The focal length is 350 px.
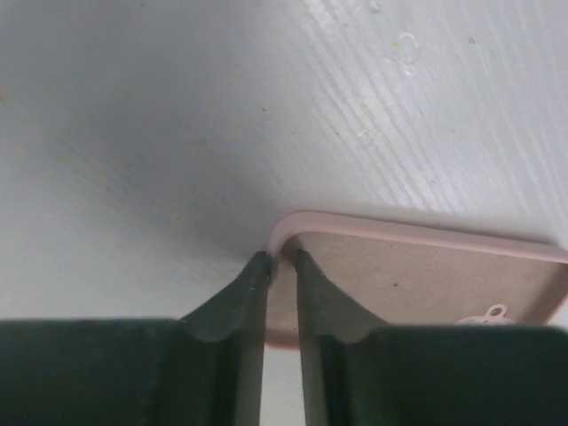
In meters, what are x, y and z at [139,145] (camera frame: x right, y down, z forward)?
(-0.050, -0.024, 0.118)

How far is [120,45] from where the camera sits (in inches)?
3.99

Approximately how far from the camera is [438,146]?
0.424ft

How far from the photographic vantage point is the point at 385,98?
11.7 centimetres

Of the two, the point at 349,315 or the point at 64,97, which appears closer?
the point at 349,315

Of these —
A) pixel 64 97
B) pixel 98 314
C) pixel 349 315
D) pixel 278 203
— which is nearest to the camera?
pixel 349 315

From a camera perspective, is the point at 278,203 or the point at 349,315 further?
the point at 278,203

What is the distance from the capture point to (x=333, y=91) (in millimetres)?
115

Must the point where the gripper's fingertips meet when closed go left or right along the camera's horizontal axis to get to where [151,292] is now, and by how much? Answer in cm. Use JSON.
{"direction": "left", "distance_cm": 5.9}

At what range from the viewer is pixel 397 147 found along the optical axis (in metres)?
0.128

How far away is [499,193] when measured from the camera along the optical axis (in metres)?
0.144

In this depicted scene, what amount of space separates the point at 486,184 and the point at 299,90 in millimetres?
87

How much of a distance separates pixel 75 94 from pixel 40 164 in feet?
0.098

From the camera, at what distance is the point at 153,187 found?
127mm

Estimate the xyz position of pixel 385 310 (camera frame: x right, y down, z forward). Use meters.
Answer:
(0.051, 0.047, 0.174)

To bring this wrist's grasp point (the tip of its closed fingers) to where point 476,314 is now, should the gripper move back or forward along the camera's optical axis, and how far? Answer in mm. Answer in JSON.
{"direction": "forward", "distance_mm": 33}

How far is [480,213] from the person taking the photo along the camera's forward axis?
148mm

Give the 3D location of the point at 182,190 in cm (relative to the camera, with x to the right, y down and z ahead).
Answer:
(-3.8, -1.0, 12.9)

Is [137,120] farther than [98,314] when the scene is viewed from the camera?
No

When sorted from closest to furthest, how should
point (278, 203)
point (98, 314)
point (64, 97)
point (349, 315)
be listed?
point (349, 315) → point (64, 97) → point (278, 203) → point (98, 314)

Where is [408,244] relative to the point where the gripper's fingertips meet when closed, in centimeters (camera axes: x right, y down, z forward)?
(5.5, -0.6, 0.0)

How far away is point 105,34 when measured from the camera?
0.326 feet

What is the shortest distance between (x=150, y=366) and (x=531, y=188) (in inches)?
6.43

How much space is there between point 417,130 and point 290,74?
5.1 cm

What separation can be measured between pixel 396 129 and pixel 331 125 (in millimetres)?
24

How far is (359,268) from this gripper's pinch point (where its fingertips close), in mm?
36

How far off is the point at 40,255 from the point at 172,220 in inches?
2.22
